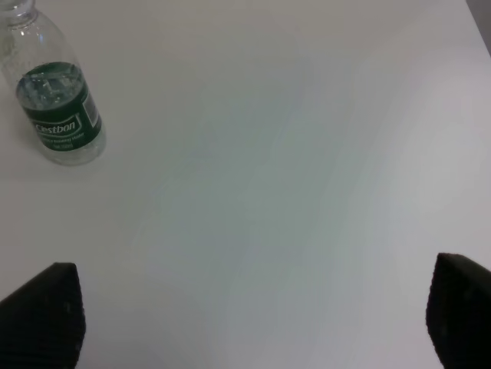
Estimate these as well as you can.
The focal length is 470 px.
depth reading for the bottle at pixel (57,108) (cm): 36.0
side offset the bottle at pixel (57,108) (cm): 13.9 to the left
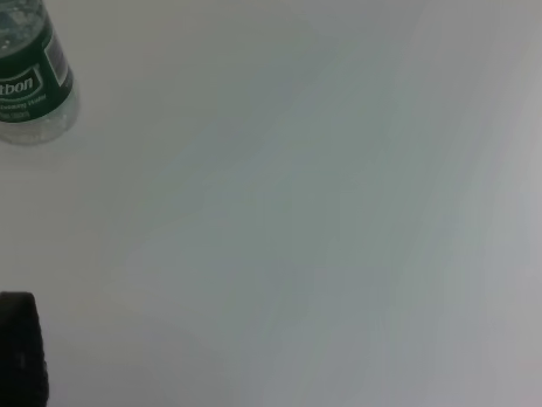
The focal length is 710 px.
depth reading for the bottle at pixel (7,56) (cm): 36.0
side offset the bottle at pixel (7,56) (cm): 13.9 to the left
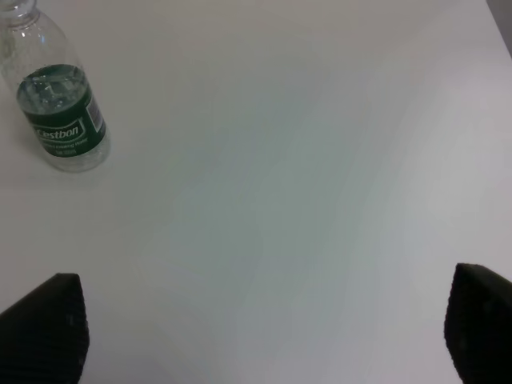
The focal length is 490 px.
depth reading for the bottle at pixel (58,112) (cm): 36.0
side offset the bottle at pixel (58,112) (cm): 14.0 to the left
